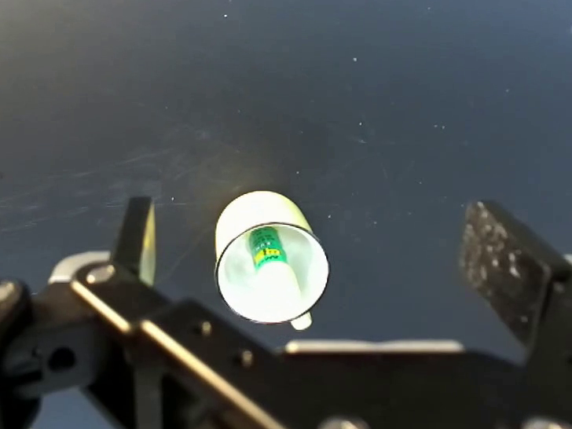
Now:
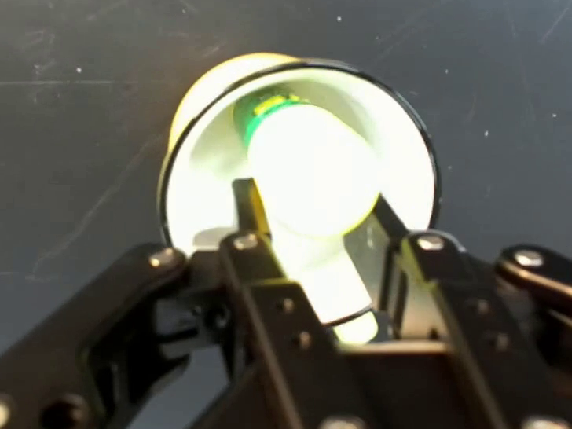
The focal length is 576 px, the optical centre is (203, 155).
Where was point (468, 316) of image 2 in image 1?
on the gripper
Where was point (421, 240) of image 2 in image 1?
on the gripper
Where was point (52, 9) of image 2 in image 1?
[160, 173]
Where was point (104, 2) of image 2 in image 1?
[184, 169]
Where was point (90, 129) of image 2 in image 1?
[177, 225]
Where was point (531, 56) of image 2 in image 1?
[396, 187]
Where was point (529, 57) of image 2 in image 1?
[394, 187]
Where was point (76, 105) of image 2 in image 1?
[170, 214]
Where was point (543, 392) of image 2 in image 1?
on the gripper
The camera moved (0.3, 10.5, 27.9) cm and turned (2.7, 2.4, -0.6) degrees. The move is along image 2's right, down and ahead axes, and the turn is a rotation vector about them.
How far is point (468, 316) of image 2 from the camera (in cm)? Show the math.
Same point in image 1: it moves with the camera, so can't triangulate
Depth by eye ≈ 9.5 cm
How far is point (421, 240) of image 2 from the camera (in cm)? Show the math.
Same point in image 1: it moves with the camera, so can't triangulate
Depth by eye ≈ 12.9 cm
